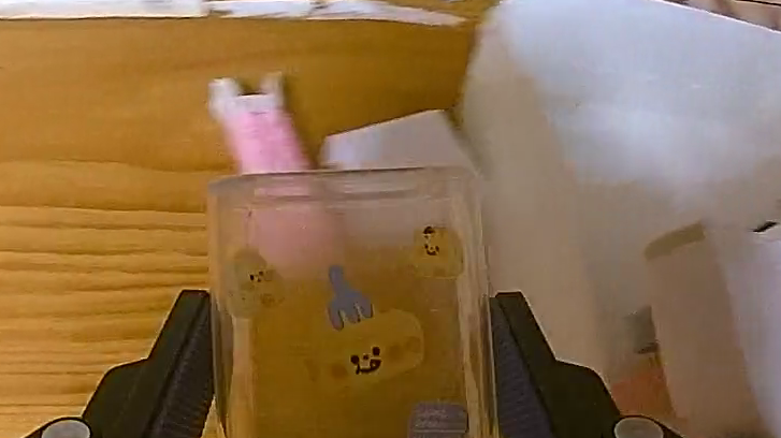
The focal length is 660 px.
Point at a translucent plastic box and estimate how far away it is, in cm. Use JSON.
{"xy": [353, 368], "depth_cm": 9.6}
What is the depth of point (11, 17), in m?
0.336
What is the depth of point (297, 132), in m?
0.328
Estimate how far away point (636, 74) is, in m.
0.358
